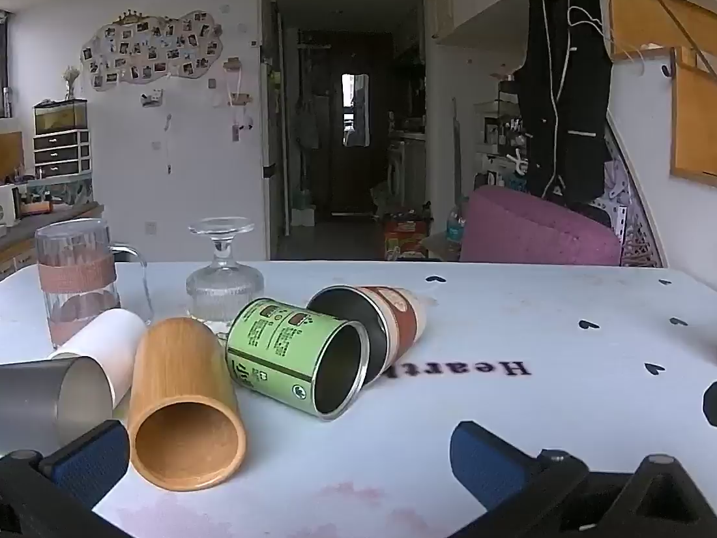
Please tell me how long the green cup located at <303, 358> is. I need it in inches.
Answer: It's about 4.0 inches long.
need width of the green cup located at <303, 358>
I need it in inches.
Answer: roughly 2.6 inches
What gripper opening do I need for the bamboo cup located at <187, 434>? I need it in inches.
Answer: 2.3 inches
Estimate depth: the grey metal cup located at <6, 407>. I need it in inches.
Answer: 9.9 inches or so.
